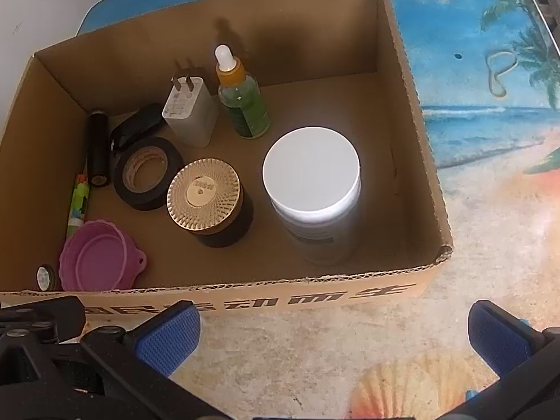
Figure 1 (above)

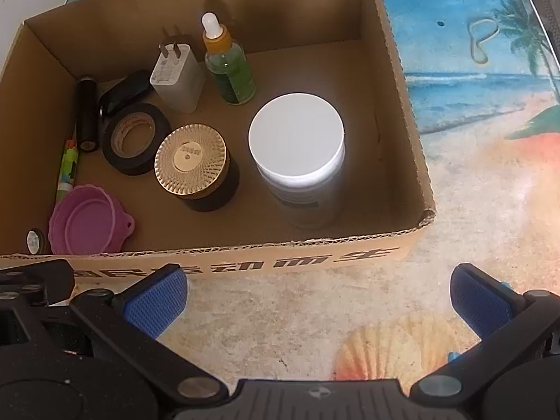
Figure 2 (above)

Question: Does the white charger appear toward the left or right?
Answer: left

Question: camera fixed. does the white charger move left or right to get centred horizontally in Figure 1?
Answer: right

